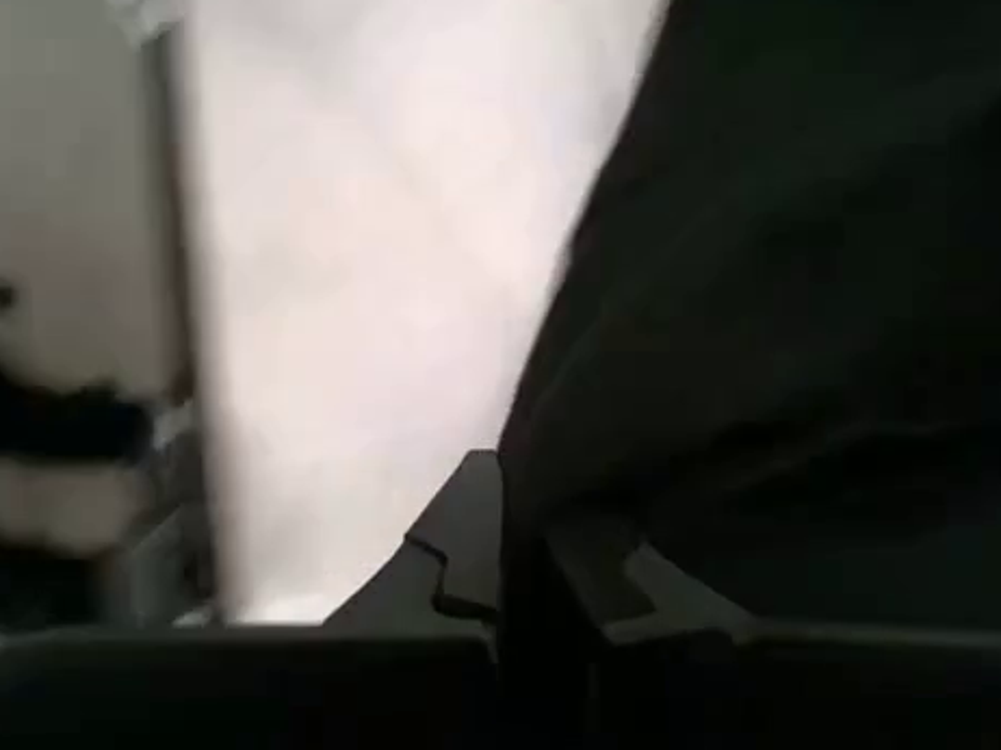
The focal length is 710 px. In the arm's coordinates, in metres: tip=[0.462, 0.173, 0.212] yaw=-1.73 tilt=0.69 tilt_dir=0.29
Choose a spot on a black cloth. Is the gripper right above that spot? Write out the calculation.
Black cloth: pixel (547, 480)
Spot straight below the gripper: (623, 522)
Error right in the image ≈ 0.010 m (measured in the arm's xy plane; from this camera angle, the point appears left of the landing spot)
Error up in the image ≈ -0.001 m
Image right, in the arm's axes = (cos(yaw), sin(yaw)) = (cos(-1.73), sin(-1.73)) = (-0.159, -0.987)
Image up, in the arm's axes = (-sin(yaw), cos(yaw)) = (0.987, -0.159)
Move = error right × image right + error up × image up = 0.010 × (-0.159, -0.987) + (-0.001) × (0.987, -0.159) = (-0.003, -0.010) m
Target = tip + move = (0.462, 0.173) + (-0.003, -0.010) = (0.459, 0.163) m
Distance to move = √((-0.003)² + (-0.010)²) = 0.010 m
Lined up (within 0.02 m)? 0.010 < 0.02, so yes
